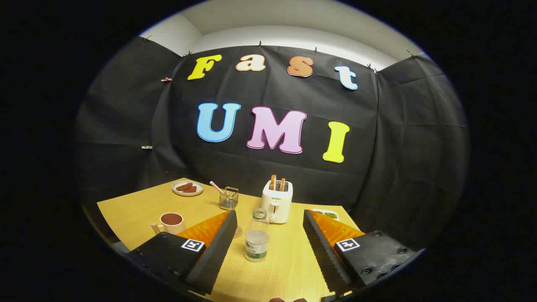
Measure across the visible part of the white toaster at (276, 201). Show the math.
Real size ≈ 11.5 cm
Endpoints: (261, 200), (291, 203)
Size in pixels = √((291 − 261)² + (203 − 200)²) = 30 px
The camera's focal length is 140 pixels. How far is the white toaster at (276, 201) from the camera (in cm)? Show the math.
Distance = focal length × real size ÷ size in pixels = 140 × 11.5 ÷ 30 = 53.7 cm
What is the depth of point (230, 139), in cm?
86.9
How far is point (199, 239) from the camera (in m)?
0.075
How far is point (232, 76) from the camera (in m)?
0.849
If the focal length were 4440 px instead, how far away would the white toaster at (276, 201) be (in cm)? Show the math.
Distance = focal length × real size ÷ size in pixels = 4440 × 11.5 ÷ 30 = 1702.0 cm
